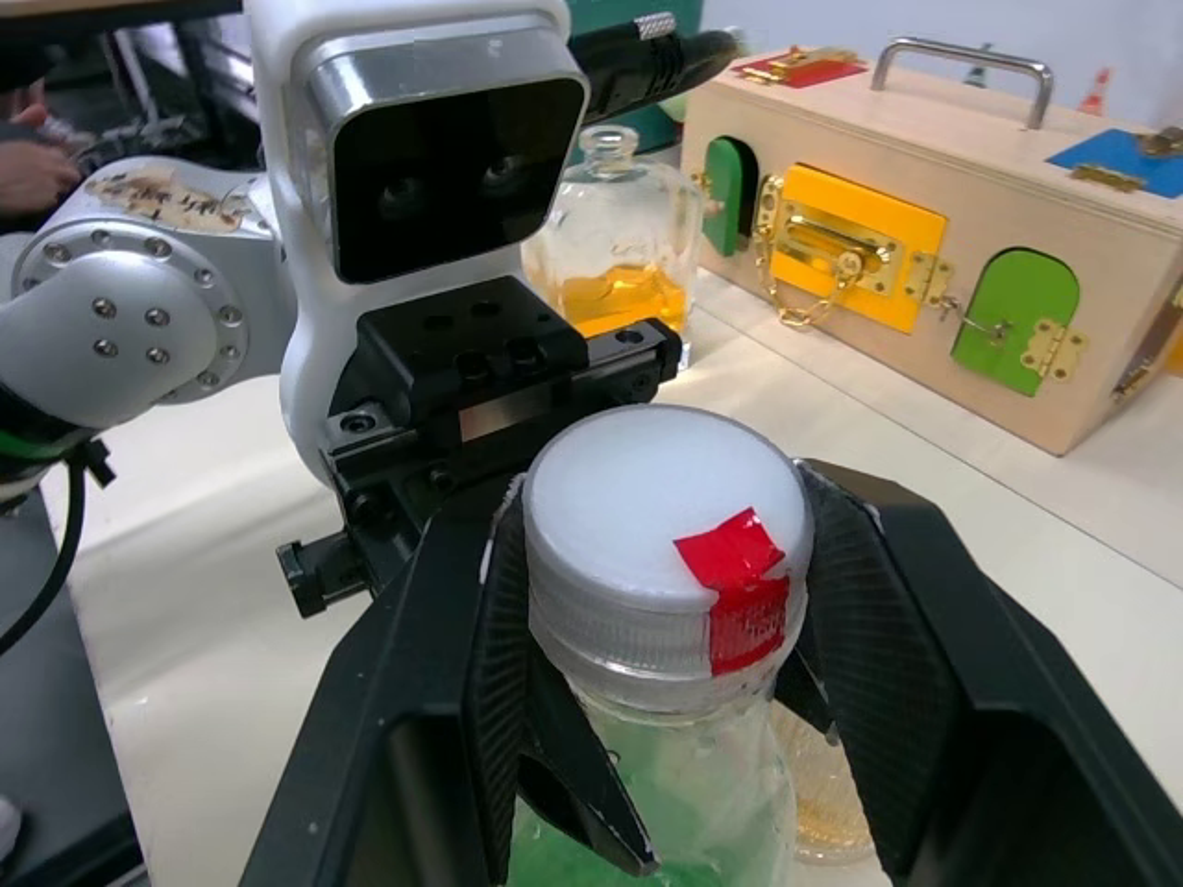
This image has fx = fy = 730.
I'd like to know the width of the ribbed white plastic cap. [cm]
3.3

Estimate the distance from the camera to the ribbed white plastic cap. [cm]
9.4

